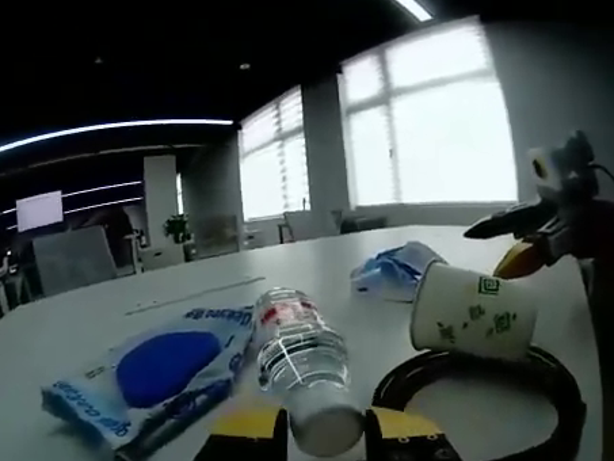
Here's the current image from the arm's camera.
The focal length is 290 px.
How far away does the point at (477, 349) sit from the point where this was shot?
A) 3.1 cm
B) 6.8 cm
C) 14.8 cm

C

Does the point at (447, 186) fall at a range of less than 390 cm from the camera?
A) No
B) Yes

B

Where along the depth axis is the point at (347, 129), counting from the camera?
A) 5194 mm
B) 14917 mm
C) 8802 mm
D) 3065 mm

D

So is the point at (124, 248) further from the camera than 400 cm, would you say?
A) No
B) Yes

A

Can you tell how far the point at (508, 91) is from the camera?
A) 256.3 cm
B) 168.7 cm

B

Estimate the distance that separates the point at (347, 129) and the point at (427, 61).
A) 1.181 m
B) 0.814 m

A

